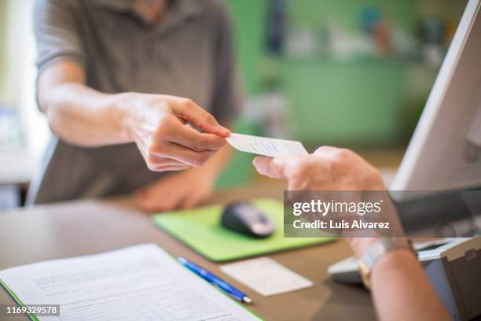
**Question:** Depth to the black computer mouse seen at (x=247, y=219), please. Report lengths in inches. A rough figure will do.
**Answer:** Close to 40in.

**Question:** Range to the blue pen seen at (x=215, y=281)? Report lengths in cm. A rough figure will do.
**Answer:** Somewhere near 84cm.

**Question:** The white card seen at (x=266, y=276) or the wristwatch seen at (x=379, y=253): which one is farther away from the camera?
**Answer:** Farther: the white card

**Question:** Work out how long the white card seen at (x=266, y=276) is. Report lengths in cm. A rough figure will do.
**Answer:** 11cm.

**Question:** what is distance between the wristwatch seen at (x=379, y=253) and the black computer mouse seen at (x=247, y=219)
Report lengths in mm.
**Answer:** Straight line: 314mm.

